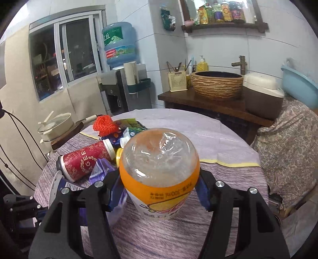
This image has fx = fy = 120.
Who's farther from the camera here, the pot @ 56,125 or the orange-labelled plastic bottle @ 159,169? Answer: the pot
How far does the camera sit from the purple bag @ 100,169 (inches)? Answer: 10.6 inches
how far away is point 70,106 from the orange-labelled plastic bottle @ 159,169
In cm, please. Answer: 111.4 centimeters
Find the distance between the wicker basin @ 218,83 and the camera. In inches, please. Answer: 22.3 inches
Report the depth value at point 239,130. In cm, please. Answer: 58.3 centimeters
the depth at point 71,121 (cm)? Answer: 66.3 centimeters
